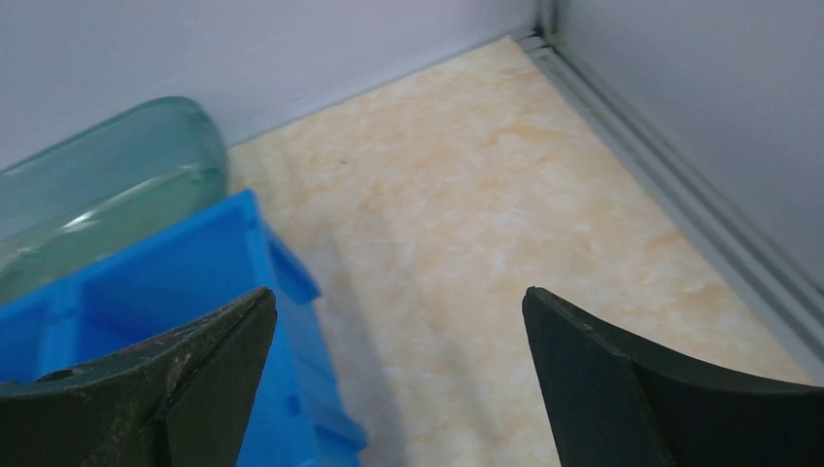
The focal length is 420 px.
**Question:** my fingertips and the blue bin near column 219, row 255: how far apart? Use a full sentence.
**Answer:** The gap from the gripper tips to the blue bin near column 219, row 255 is around 23.9 cm.

